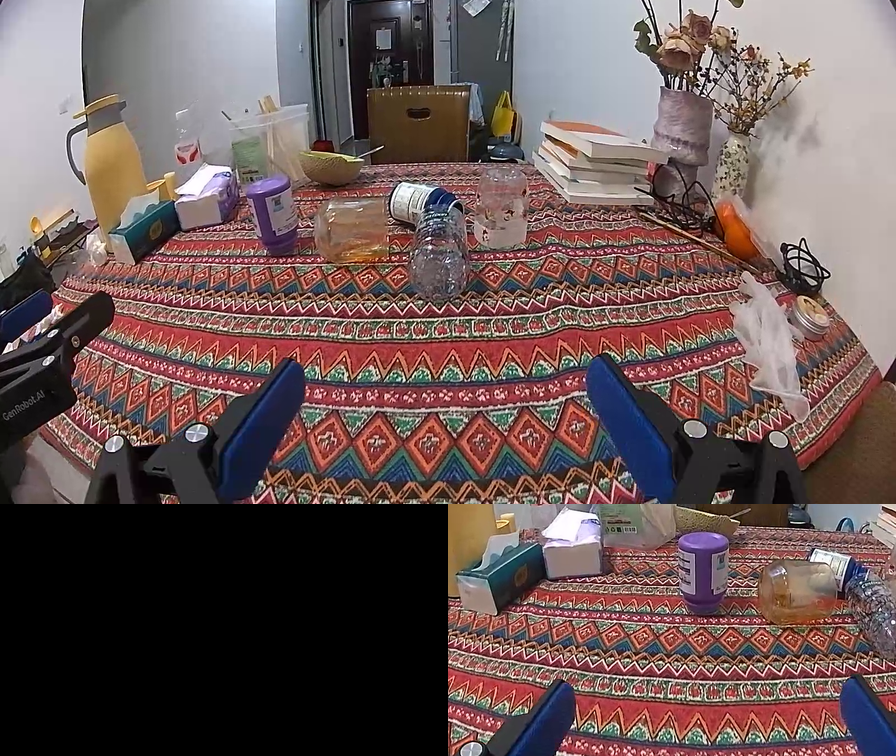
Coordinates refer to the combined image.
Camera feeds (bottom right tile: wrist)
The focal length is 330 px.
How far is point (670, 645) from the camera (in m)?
0.370
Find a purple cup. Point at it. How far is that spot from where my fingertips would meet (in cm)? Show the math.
Where the fingertips would meet: pixel (705, 674), depth ≈ 13.1 cm
Purple cup: pixel (703, 571), depth ≈ 39.3 cm
Ahead = object depth − fingertip depth = 39.3 − 13.1 = 26.2 cm
Right of the fingertips ≈ -0.3 cm
Down from the fingertips ≈ -5.5 cm
Straight-line distance = √(ahead² + right² + down²) = √(26.2² + (-0.3)² + (-5.5)²) = 26.8 cm
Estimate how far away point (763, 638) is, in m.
0.385
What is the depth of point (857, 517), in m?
1.745
